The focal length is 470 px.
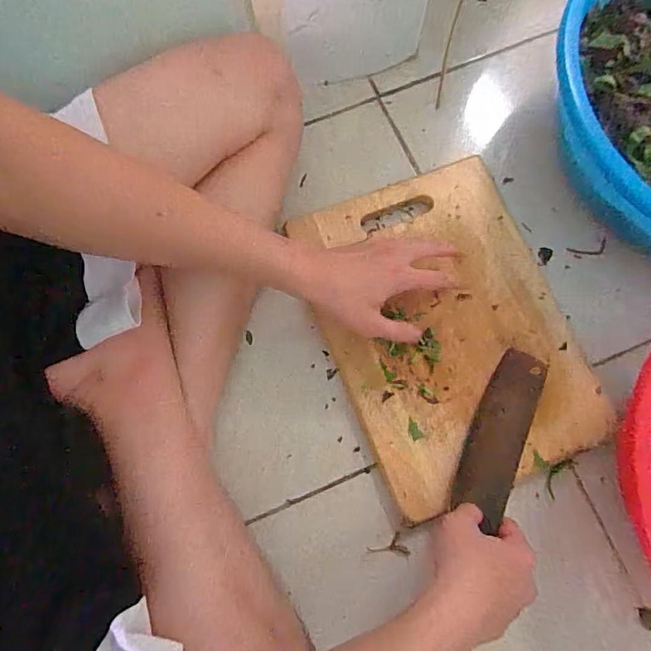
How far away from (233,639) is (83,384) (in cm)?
23.1

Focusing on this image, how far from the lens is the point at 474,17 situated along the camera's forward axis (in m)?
0.620

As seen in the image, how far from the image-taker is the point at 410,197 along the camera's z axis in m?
0.541

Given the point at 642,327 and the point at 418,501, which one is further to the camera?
the point at 642,327

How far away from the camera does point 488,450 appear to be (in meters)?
0.465

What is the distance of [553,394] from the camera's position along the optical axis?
1.606ft

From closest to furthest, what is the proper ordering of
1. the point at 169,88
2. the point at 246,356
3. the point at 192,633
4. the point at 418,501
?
the point at 192,633
the point at 169,88
the point at 418,501
the point at 246,356

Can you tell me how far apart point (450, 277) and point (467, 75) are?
1.072ft

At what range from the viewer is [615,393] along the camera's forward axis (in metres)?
0.493

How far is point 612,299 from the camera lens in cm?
53.7

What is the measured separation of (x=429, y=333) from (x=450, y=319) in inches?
1.13

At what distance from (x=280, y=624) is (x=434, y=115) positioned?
1.870 feet

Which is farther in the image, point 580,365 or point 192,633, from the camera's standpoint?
point 580,365

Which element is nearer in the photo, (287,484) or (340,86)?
(287,484)

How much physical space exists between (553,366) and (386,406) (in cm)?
18.2

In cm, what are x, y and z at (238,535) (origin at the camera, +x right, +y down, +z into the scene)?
(-7.3, 17.6, 39.5)

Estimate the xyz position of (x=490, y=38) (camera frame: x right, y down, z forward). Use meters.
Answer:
(0.212, -0.371, 0.608)

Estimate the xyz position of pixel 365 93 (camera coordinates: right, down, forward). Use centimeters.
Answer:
(5.0, -28.9, 58.6)

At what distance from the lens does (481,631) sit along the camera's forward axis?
1.065ft

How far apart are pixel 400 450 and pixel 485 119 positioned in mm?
478

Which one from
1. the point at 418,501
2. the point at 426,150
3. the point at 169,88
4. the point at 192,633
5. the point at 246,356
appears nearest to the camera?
the point at 192,633

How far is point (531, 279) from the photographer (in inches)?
20.31

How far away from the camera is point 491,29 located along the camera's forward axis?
612mm
